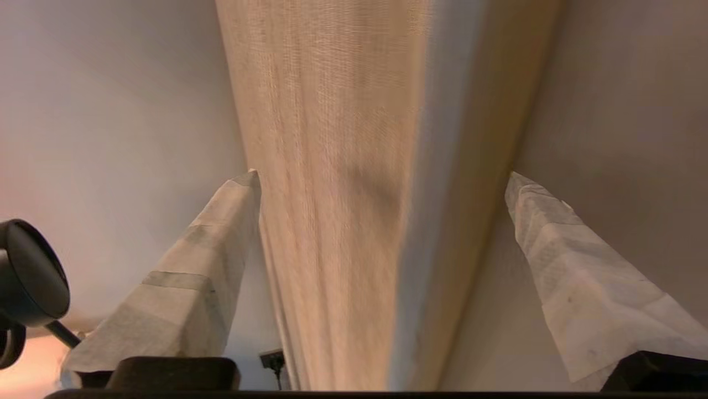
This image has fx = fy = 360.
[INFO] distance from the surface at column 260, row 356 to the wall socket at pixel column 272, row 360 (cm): 4.8
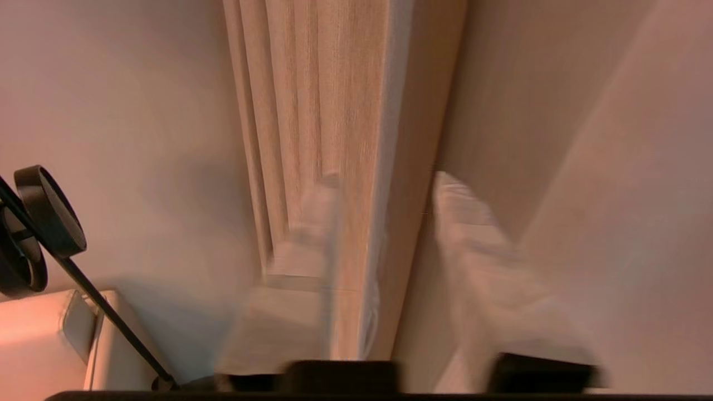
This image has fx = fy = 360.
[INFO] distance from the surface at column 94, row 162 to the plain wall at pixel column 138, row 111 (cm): 14.1
